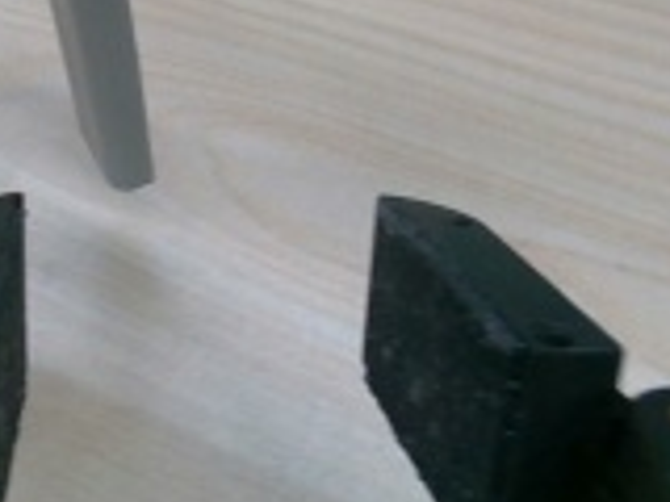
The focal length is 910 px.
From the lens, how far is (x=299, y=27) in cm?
23.6

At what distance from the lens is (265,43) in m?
0.232

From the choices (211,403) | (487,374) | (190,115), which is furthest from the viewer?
(190,115)

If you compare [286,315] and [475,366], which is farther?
[286,315]

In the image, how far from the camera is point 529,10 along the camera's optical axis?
251 mm

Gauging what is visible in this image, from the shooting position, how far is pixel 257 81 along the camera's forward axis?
225mm

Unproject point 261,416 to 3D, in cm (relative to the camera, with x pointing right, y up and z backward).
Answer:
(-1.5, -3.2, -18.2)

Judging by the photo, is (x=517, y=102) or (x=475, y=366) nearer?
(x=475, y=366)

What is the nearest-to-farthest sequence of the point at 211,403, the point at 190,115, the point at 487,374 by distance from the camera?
1. the point at 487,374
2. the point at 211,403
3. the point at 190,115

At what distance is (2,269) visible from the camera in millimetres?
81

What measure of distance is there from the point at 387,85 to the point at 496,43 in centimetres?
3.2

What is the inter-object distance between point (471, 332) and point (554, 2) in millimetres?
191

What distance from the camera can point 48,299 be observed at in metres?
0.186

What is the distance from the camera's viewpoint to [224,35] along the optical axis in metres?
0.231

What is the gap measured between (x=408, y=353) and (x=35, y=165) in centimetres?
13.4

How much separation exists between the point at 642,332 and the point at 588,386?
13.5 centimetres

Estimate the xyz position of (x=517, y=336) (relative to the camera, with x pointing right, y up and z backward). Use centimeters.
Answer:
(1.4, -0.7, -7.9)

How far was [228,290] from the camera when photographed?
19.5 centimetres

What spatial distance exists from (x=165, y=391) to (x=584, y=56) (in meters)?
0.137

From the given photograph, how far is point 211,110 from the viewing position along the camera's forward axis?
0.218 meters

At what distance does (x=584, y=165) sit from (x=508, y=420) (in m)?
0.157

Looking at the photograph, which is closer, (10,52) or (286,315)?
(286,315)

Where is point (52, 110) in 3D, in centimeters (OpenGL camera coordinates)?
(-6.8, 3.4, -21.0)
